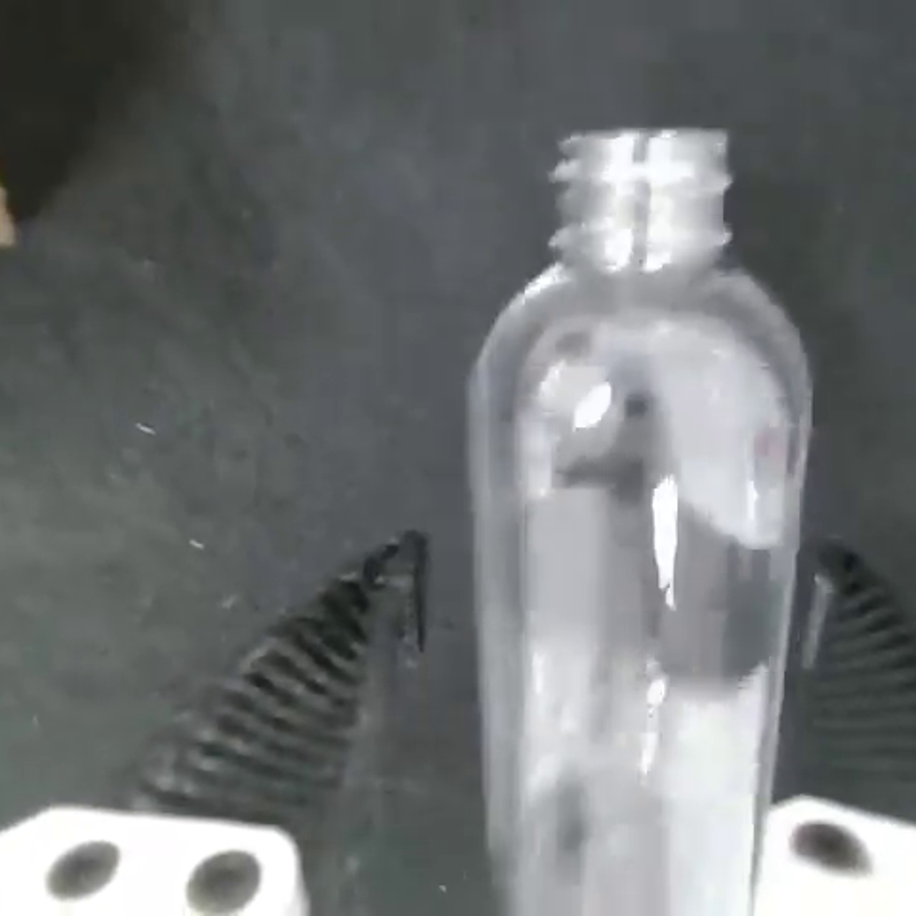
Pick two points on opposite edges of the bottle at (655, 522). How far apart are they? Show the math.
Real size ≈ 4.9 cm
Endpoints: (476, 522), (796, 522)
Size in the image = 796 - 476 = 320 px
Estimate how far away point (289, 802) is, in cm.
8.7
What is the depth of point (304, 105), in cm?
11.7
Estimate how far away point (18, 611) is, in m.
0.150
